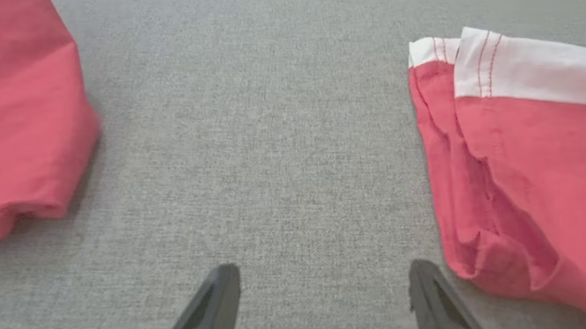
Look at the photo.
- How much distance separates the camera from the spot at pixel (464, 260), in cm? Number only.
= 13.8
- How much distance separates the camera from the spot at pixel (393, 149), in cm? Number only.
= 18.7
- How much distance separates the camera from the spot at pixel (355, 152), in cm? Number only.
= 18.6
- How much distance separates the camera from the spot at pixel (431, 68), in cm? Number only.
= 21.9
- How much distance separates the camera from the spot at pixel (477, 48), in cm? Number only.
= 20.4
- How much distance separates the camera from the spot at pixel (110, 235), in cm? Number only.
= 15.7
